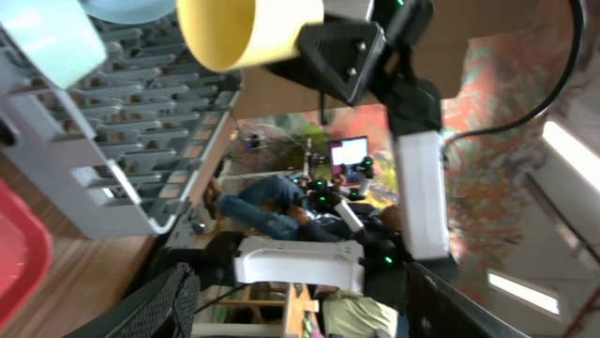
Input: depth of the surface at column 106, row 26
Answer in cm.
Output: 42 cm
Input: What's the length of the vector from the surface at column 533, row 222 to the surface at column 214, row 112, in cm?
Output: 341 cm
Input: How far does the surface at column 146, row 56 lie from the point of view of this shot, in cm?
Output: 48 cm
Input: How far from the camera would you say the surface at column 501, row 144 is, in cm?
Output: 271 cm
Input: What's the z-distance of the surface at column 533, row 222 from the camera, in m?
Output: 2.90 m
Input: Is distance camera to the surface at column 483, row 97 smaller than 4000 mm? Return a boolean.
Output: True
